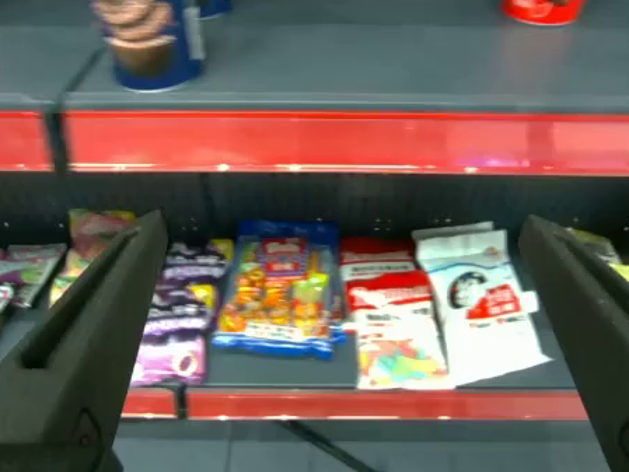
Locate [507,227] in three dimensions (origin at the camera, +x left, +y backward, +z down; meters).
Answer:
(-0.336, -0.804, -0.013)

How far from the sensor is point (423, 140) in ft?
1.011

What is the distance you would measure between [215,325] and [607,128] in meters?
0.526

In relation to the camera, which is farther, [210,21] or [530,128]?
[210,21]

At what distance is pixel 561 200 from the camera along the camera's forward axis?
0.764 meters

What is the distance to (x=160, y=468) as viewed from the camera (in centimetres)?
90.3

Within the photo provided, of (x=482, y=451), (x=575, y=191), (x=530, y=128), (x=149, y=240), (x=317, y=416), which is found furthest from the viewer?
(x=482, y=451)

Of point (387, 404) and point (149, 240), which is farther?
point (387, 404)

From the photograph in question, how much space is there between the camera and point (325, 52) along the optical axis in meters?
0.370

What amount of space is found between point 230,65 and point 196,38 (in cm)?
3.5

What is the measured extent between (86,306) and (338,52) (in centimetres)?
32.7

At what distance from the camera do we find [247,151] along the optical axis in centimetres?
31.2

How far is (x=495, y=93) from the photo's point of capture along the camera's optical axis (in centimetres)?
32.3

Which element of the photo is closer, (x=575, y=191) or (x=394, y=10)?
(x=394, y=10)

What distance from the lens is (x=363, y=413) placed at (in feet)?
2.026

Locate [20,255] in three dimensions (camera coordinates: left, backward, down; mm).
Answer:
(477, -739, 32)

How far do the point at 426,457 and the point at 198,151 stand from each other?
0.858 metres

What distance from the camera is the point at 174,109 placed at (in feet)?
1.008

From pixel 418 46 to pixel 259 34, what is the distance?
0.134 meters

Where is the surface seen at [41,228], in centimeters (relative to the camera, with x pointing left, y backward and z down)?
(47.3, -79.1, -1.1)

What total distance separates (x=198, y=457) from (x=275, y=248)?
19.89 inches

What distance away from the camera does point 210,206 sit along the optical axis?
762 millimetres

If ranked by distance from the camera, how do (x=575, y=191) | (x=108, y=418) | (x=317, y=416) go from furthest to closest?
(x=575, y=191), (x=317, y=416), (x=108, y=418)
